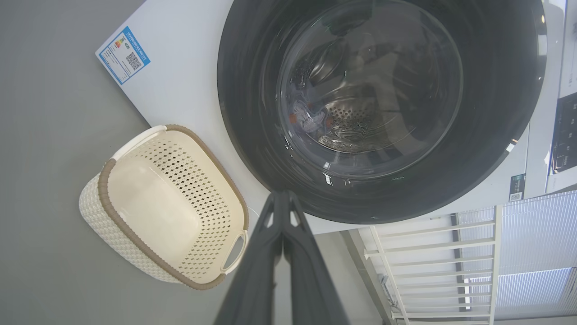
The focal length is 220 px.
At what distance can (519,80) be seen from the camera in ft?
0.841

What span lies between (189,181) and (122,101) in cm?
21.3

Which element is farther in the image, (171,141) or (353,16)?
(171,141)

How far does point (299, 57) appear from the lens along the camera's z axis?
355mm

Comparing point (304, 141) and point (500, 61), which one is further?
point (304, 141)

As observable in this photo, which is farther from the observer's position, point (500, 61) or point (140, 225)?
point (140, 225)

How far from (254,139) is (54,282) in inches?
13.72

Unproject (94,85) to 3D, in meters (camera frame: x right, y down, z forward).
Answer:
(-0.363, -0.134, 0.399)

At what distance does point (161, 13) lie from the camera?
336 mm

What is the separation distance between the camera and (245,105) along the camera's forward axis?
1.197 feet

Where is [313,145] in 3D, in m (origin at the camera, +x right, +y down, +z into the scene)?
(0.050, -0.024, 0.446)

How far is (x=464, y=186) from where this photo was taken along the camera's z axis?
0.353 metres

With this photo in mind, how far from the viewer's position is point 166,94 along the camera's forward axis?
16.32 inches

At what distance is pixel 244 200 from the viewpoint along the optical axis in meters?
0.535

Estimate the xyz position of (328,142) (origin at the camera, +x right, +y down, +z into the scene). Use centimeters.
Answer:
(8.2, -2.9, 45.5)

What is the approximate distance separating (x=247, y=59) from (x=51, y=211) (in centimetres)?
36.1

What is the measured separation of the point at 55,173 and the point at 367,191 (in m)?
0.509

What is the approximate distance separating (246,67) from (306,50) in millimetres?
98

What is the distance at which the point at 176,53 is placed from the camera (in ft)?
1.205

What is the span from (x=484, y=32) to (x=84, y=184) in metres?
0.608

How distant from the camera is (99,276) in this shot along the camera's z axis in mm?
331
